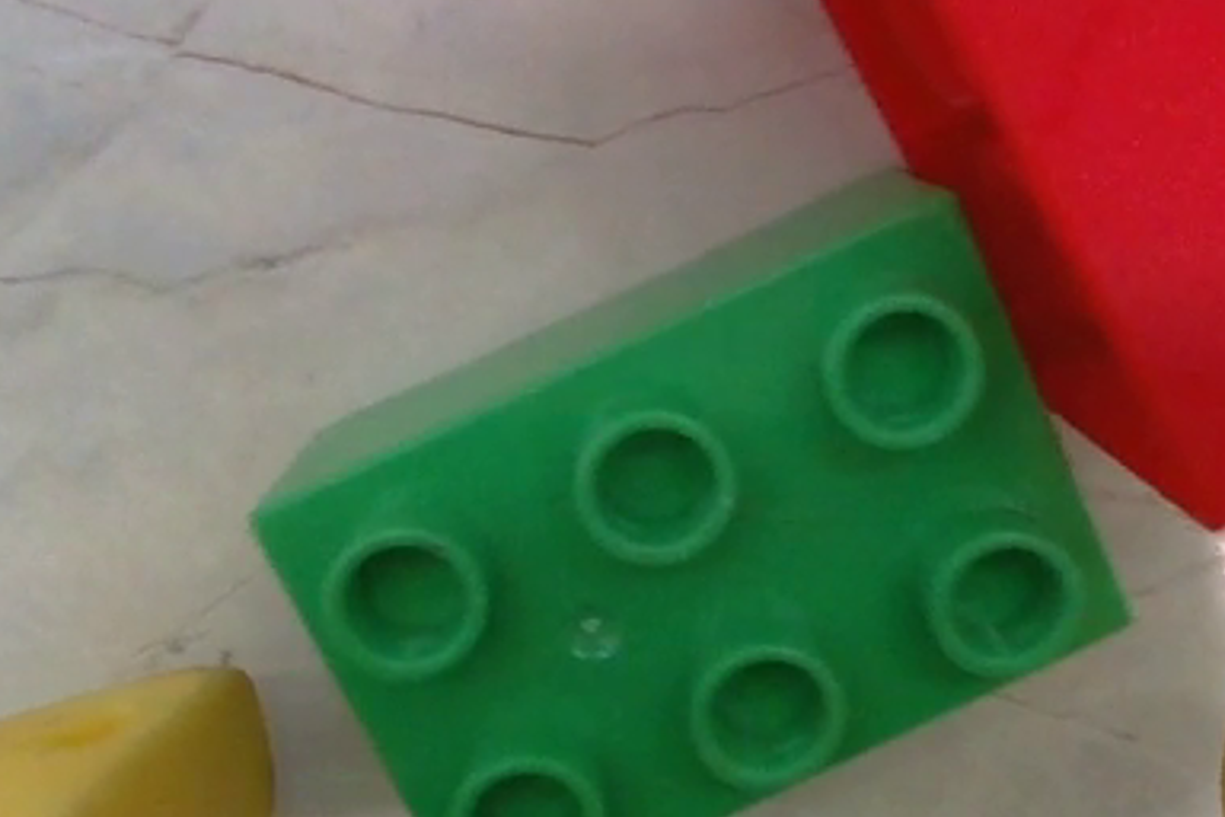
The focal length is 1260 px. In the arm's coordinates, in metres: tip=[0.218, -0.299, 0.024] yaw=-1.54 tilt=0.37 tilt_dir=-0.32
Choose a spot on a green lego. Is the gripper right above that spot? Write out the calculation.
Green lego: pixel (633, 572)
Going straight down, the gripper lands at: (748, 739)
Error right in the picture ≈ -0.008 m
Error up in the picture ≈ 0.018 m
Picture right, in the arm's axes = (cos(yaw), sin(yaw)) = (cos(-1.54), sin(-1.54)) = (0.031, -1.000)
Picture up, in the arm's axes = (-sin(yaw), cos(yaw)) = (1.000, 0.031)
Move = error right × picture right + error up × picture up = -0.008 × (0.031, -1.000) + 0.018 × (1.000, 0.031) = (0.018, 0.009) m
New position = tip + move = (0.218, -0.299) + (0.018, 0.009) = (0.236, -0.290) m
Distance to move = √(0.018² + 0.009²) = 0.02012 m
Lined up (within 0.02 m)? 0.02012 ≥ 0.02, so no
